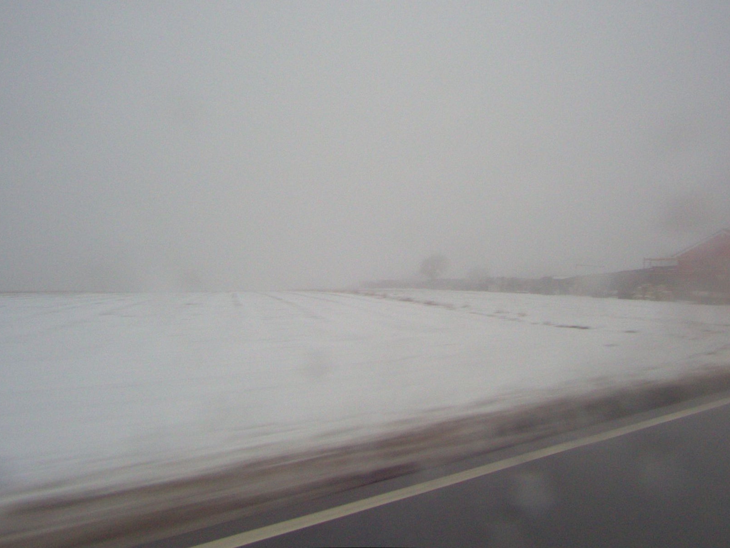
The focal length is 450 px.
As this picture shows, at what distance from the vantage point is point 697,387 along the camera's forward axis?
611cm

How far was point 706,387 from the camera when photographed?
626 centimetres

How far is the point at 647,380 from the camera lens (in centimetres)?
626

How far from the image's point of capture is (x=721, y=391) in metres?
5.97

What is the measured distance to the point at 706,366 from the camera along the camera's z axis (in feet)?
23.4

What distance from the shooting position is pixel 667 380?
6438mm

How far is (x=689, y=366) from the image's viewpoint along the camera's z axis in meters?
7.11

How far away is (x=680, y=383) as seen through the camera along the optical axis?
6.34m

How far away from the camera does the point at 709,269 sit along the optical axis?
45.4 m
